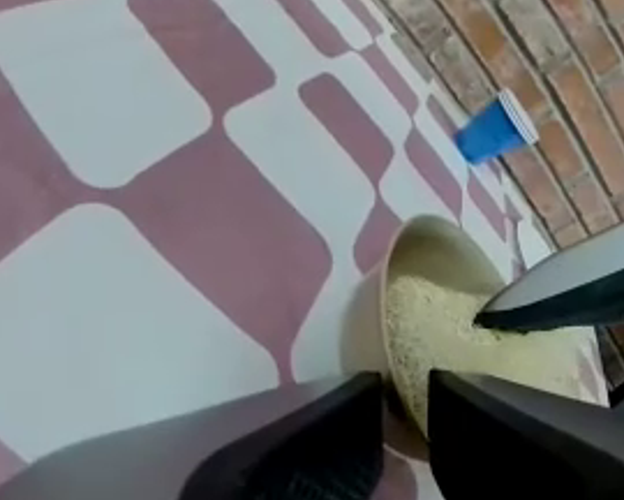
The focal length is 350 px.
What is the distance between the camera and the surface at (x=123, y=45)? roughly 14.4 cm
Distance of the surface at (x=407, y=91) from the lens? roughly 35.2 cm
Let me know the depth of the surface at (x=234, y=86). roughly 18.2 cm
